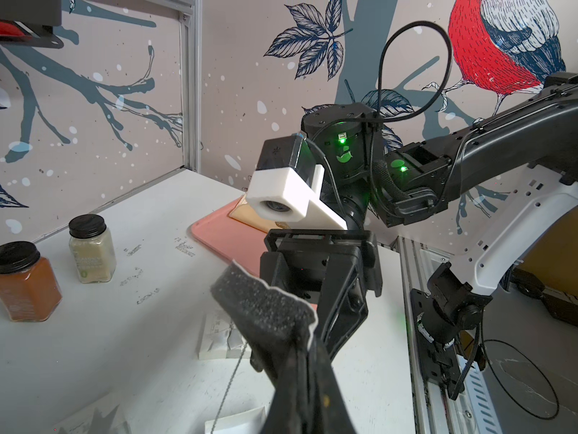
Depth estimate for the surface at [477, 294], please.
Its depth is about 37.6 centimetres.
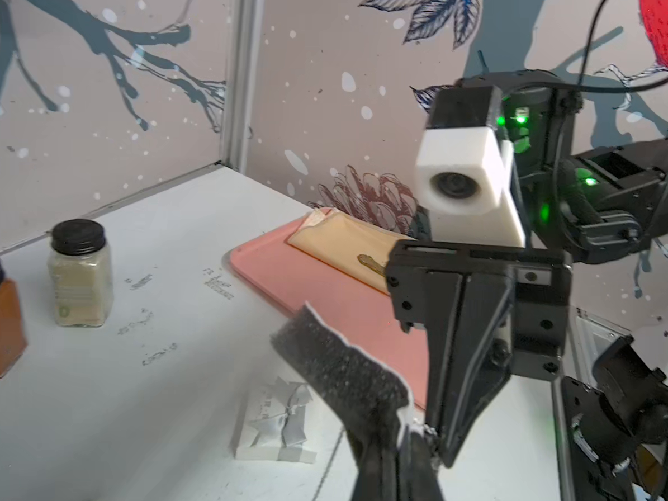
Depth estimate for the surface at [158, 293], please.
Its depth is about 52.2 centimetres.
